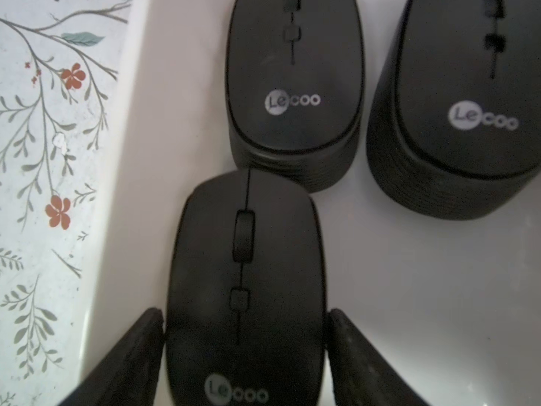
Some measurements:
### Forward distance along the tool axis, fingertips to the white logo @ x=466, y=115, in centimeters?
2.8 centimeters

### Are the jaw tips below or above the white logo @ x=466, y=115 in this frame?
below

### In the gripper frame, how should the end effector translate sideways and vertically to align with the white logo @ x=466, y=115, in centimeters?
right: 7.9 centimeters, then up: 6.8 centimeters

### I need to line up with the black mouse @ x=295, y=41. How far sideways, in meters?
right: 0.020 meters

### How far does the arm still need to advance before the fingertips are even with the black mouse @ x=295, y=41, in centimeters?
5.3 centimeters

